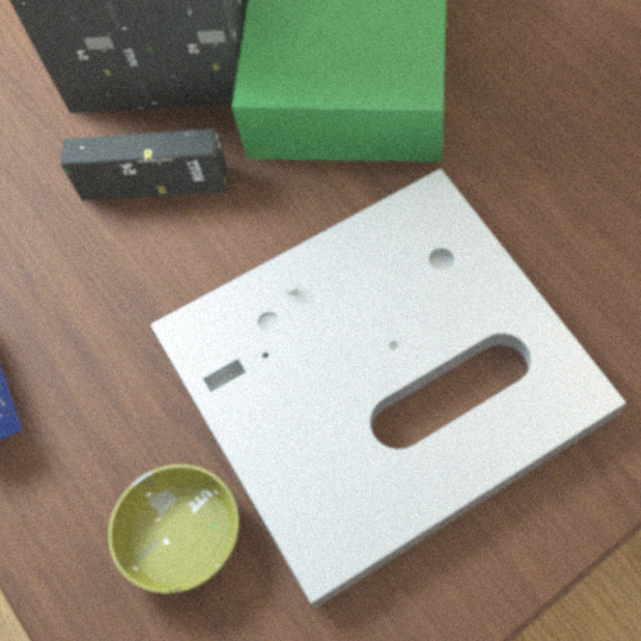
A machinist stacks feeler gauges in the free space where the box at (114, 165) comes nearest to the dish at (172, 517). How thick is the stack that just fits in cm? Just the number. 18.6
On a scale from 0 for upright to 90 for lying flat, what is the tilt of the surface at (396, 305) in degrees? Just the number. 90
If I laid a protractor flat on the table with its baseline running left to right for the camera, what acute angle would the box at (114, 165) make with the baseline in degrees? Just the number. 1
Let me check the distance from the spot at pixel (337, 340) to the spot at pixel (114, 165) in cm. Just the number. 17.6
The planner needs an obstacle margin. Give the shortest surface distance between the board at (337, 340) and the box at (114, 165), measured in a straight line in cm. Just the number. 6.9
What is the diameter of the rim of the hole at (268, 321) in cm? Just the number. 1.3
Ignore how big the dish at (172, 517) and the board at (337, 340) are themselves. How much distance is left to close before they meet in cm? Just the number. 0.8
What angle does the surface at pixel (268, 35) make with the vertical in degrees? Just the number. 90
